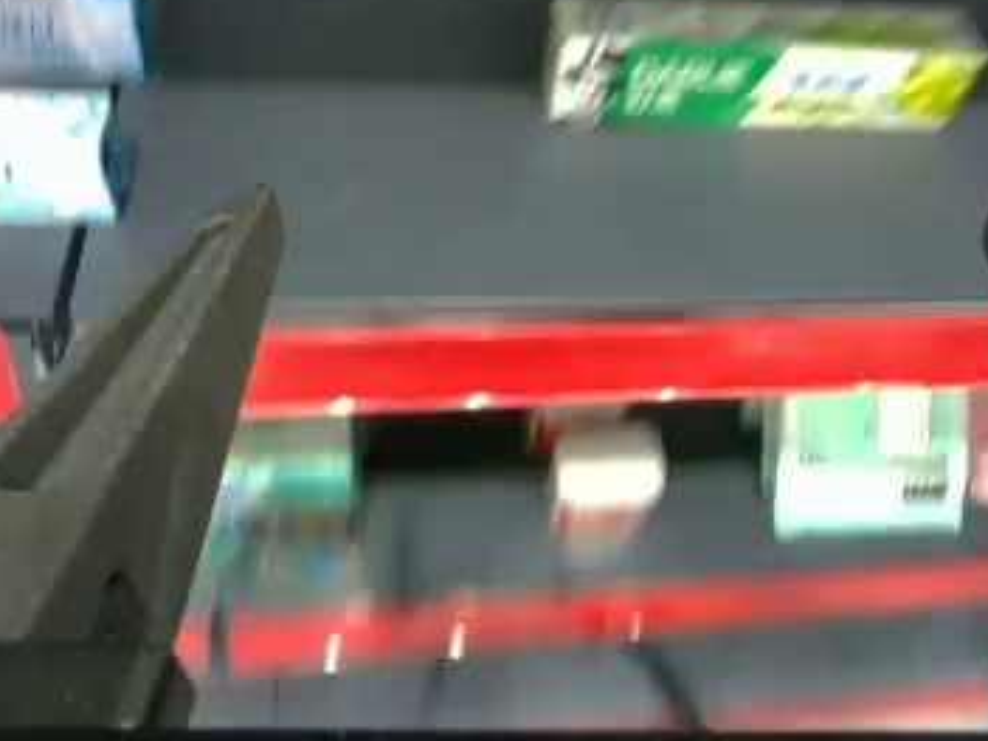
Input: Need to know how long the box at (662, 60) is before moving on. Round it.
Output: My estimate is 9 in.
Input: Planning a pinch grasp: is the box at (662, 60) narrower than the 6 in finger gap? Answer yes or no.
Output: Yes.
